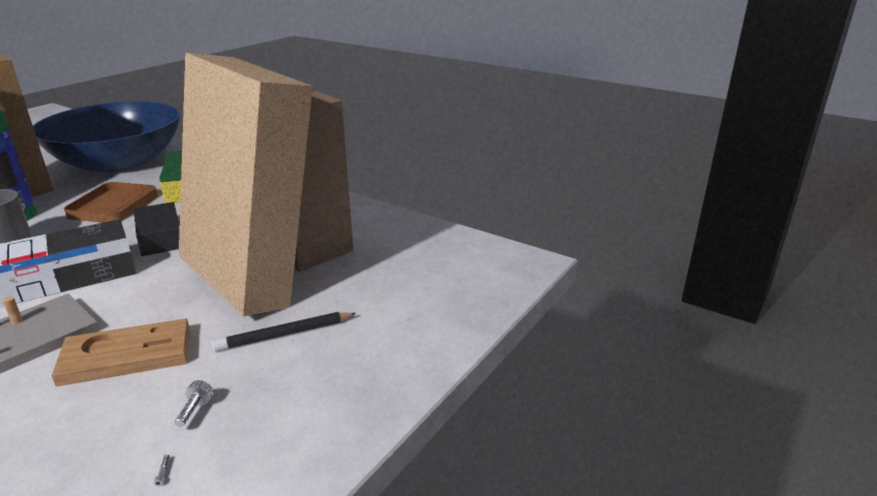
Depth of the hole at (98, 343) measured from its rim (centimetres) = 0.6
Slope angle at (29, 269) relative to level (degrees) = 90
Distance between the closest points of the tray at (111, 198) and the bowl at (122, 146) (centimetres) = 3.8
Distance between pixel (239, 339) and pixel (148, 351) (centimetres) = 7.2
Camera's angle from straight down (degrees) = 61
